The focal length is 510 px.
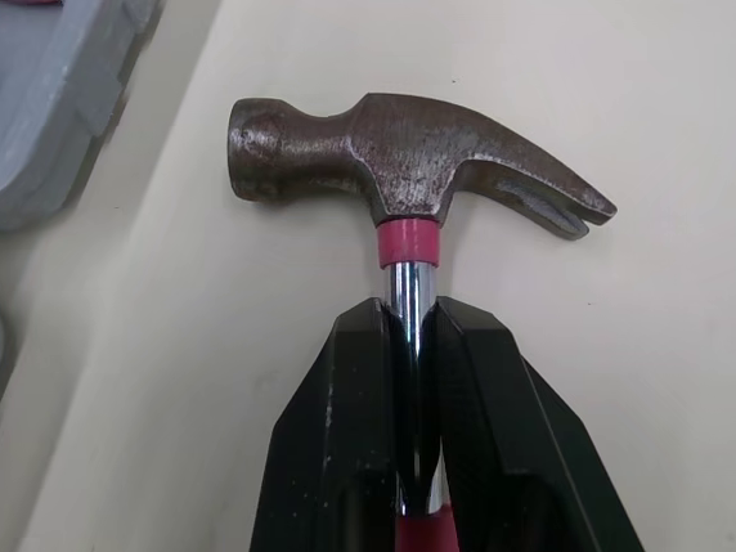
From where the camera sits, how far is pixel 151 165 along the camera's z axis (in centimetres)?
10.9

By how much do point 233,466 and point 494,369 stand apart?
0.179 feet

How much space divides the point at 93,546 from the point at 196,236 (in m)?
0.061

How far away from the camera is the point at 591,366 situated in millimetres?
99

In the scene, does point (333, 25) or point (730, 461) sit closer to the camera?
point (730, 461)

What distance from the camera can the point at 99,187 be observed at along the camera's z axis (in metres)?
0.108

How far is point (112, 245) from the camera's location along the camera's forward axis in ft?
0.342

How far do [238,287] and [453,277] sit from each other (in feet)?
0.146

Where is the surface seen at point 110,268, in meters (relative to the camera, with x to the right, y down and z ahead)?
(-0.053, -0.002, 0.103)

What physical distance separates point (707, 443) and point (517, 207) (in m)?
0.058

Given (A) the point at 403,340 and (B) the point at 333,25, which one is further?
(B) the point at 333,25

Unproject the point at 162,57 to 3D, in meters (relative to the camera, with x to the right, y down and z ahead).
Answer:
(-0.048, -0.051, 0.116)

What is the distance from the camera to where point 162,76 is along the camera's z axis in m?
0.115

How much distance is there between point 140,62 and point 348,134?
0.057 metres

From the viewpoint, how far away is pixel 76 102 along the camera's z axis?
0.321ft

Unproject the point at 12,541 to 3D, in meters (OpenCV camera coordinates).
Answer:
(-0.065, 0.048, 0.091)

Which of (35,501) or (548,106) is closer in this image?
(35,501)

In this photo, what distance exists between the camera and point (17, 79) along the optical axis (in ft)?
0.359

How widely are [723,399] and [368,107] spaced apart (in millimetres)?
90

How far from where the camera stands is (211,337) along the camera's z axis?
101 mm

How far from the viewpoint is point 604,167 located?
0.110 meters
